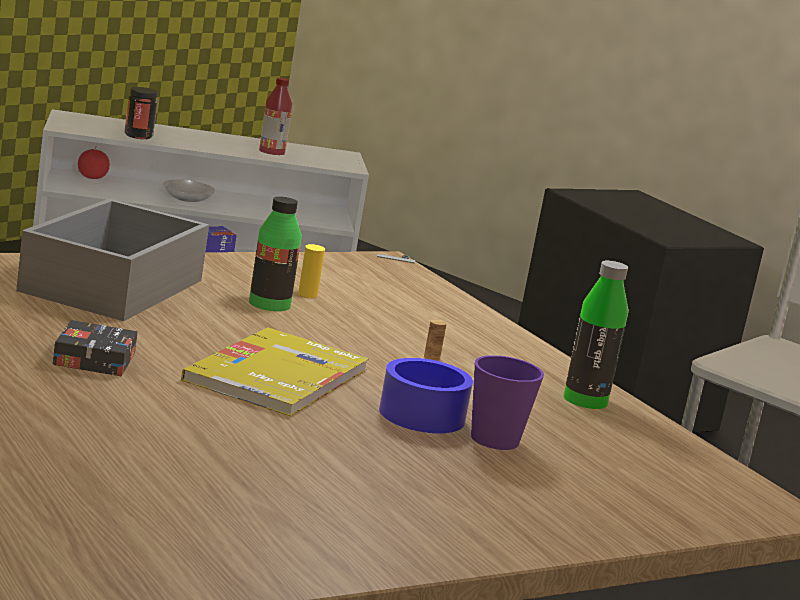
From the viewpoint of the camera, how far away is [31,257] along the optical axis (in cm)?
188.3

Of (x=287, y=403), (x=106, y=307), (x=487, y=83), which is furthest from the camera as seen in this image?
(x=487, y=83)

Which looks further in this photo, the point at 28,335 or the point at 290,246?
the point at 290,246

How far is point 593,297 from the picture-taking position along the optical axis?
1.826 m

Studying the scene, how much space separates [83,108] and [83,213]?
132.92 inches

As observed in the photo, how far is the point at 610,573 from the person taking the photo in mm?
1485

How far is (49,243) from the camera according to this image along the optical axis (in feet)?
6.138

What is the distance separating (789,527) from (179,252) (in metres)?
0.793

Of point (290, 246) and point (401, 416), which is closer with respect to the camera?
point (401, 416)

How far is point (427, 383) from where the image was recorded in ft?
5.809

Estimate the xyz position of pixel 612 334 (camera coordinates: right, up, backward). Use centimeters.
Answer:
(23.8, -3.9, -182.6)

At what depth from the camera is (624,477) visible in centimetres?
167.2

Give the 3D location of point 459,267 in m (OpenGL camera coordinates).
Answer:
(0.207, 0.113, -5.662)

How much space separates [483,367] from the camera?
5.605ft

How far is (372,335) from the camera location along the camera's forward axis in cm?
196.6

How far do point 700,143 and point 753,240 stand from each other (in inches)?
13.52

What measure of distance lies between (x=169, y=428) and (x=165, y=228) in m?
0.506
